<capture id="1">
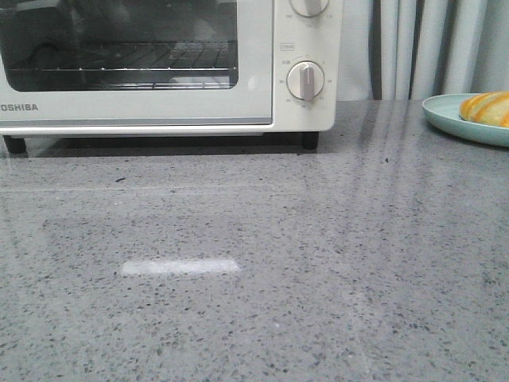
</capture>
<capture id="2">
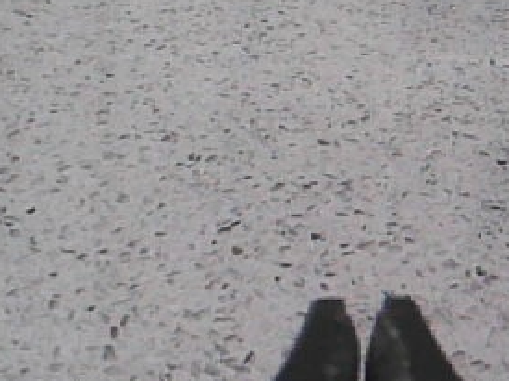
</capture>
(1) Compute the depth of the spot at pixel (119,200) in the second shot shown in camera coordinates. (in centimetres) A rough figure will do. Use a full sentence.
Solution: The depth of the spot at pixel (119,200) in the second shot shown is 20 cm.
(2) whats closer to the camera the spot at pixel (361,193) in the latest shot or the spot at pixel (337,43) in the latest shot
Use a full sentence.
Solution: Between the spot at pixel (337,43) in the latest shot and the spot at pixel (361,193) in the latest shot, the nearer to the camera turns out to be the spot at pixel (361,193) in the latest shot.
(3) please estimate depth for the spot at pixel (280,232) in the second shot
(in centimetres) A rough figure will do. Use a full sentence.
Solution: Looking through the camera, the spot at pixel (280,232) in the second shot is about 19 cm away.
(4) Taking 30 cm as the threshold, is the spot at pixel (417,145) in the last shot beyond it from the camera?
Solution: No.
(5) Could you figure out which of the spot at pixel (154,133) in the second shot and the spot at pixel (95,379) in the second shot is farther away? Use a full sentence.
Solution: Measured from the camera, the farther of the spot at pixel (154,133) in the second shot and the spot at pixel (95,379) in the second shot is the spot at pixel (154,133) in the second shot.
